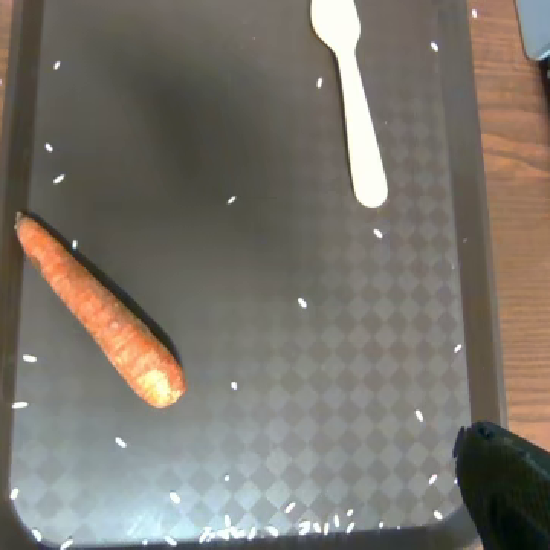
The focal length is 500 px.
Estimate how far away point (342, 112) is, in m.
0.33
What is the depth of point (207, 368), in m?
0.28
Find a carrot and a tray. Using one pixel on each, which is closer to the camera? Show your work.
Carrot: at (138, 356), depth: about 24.9 cm
Tray: at (173, 106), depth: about 30.7 cm
Comparison: 24.9 < 30.7
Closer: carrot
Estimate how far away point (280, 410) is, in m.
0.29
